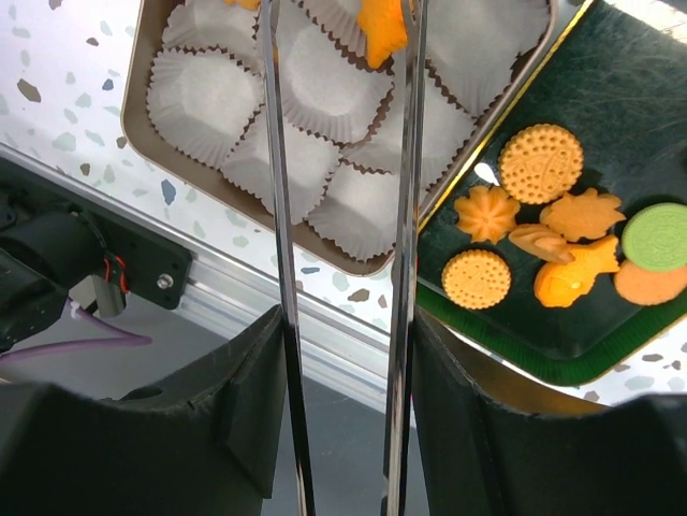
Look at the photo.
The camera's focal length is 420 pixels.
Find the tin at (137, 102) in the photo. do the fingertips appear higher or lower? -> lower
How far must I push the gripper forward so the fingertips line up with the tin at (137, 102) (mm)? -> 157
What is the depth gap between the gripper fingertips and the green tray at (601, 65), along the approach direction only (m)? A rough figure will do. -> 0.15
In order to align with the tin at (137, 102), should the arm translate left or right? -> left
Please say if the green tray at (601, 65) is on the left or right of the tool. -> right
